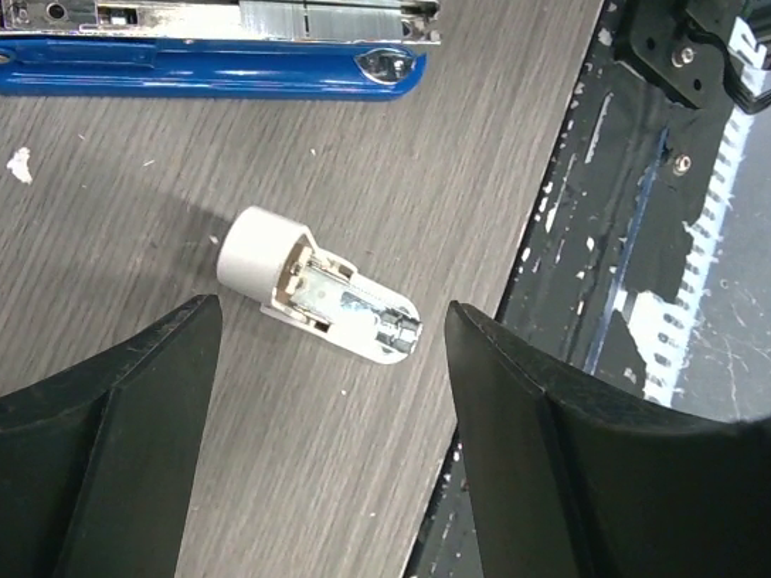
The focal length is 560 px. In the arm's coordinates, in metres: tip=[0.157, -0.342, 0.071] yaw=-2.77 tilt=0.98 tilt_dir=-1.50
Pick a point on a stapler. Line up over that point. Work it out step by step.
Stapler: pixel (169, 38)
Going straight down, the gripper lands at: (270, 297)
Error right in the picture ≈ -0.042 m
Error up in the picture ≈ 0.075 m
Picture right, in the arm's axes = (cos(yaw), sin(yaw)) = (cos(-2.77), sin(-2.77)) = (-0.932, -0.363)
Picture up, in the arm's axes = (-sin(yaw), cos(yaw)) = (0.363, -0.932)
Move = error right · picture right + error up · picture up = -0.042 · (-0.932, -0.363) + 0.075 · (0.363, -0.932) = (0.066, -0.055) m
Goal = tip + move = (0.157, -0.342) + (0.066, -0.055) = (0.223, -0.397) m
Distance to move = √(0.066² + (-0.055)²) = 0.086 m
Lined up already (within 0.02 m)? 0.086 ≥ 0.02, so no
